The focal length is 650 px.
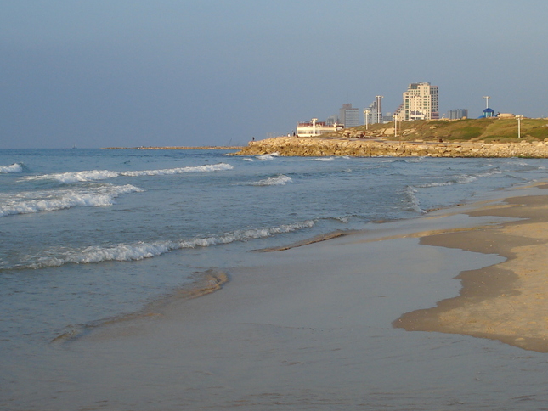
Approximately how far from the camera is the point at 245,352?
6.38m

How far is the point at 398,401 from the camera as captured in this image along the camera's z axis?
4.93 meters

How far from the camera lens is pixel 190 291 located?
940cm

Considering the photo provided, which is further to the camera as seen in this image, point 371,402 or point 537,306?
point 537,306

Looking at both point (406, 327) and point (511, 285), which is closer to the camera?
point (406, 327)

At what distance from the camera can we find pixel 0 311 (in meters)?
8.17

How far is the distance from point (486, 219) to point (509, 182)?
18.6 metres

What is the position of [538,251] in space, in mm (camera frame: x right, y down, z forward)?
(4686, 821, 11568)

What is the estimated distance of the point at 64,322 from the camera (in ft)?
25.1

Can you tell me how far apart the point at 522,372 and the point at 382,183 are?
97.6 ft

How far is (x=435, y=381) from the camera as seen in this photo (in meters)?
5.36

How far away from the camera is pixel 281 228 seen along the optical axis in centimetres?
1631

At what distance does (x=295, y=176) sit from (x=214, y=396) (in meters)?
39.3

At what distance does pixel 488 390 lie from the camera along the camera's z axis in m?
5.08

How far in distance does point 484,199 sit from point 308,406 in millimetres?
21054

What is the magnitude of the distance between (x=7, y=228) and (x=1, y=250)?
378cm

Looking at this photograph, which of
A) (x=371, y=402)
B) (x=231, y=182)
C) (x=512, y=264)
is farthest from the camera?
(x=231, y=182)

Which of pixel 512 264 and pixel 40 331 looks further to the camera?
pixel 512 264

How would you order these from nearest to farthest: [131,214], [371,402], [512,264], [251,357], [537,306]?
[371,402], [251,357], [537,306], [512,264], [131,214]

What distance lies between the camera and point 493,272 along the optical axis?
10.1 m

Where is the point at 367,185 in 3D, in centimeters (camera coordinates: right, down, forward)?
(481, -103, 3352)

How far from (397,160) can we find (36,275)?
68.3 meters

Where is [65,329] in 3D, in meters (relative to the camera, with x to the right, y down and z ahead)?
(-2.32, 1.39, 7.32)
